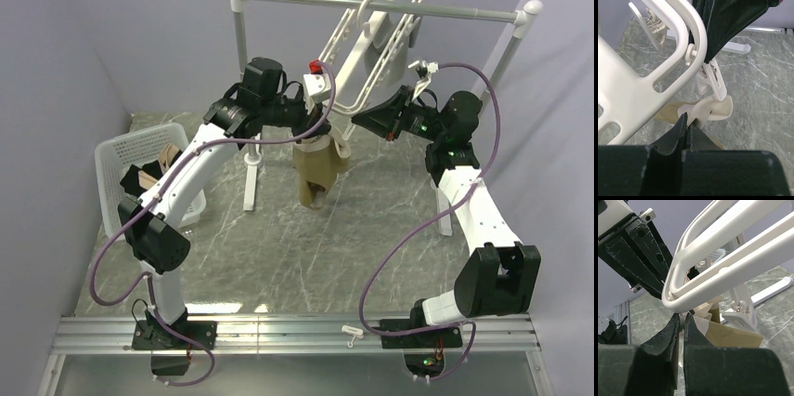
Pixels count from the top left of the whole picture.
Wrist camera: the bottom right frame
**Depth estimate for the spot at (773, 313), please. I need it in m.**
roughly 0.538 m

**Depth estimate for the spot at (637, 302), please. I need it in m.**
roughly 0.883 m

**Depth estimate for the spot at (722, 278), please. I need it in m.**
roughly 0.112 m

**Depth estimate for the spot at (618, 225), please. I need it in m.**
roughly 0.166 m

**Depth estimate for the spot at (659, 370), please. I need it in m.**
roughly 0.051 m

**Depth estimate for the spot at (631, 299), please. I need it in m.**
roughly 0.925 m

